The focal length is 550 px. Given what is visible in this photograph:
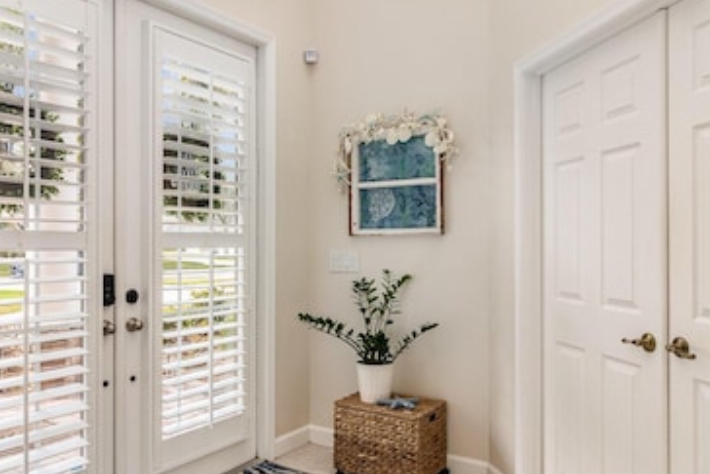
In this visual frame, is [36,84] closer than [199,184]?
Yes

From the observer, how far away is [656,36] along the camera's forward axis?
1.91 m

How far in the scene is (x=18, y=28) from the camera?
202 centimetres

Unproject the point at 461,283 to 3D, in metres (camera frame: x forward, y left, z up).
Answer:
(2.93, -0.56, -0.25)

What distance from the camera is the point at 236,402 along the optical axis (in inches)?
116

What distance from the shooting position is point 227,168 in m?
2.91

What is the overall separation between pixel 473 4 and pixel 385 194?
1090 millimetres

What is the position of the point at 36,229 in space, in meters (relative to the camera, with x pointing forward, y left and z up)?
(2.06, 1.23, 0.03)

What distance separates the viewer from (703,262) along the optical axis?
173cm

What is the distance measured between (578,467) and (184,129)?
7.66ft

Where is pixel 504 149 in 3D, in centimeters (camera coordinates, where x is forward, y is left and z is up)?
(271, -72, 42)

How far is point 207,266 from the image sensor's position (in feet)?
9.15

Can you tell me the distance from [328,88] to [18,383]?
2302 millimetres

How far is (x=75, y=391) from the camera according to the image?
84.9 inches

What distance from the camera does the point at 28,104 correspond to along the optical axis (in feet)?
6.66

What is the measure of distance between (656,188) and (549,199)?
0.63m

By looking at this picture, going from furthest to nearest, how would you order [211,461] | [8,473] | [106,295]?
1. [211,461]
2. [106,295]
3. [8,473]

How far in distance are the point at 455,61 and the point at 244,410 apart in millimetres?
2215

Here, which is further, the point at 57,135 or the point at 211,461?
the point at 211,461

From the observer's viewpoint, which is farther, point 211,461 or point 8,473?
point 211,461

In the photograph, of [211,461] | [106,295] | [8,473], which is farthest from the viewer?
[211,461]

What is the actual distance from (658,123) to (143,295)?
219 centimetres

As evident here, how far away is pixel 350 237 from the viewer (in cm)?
326
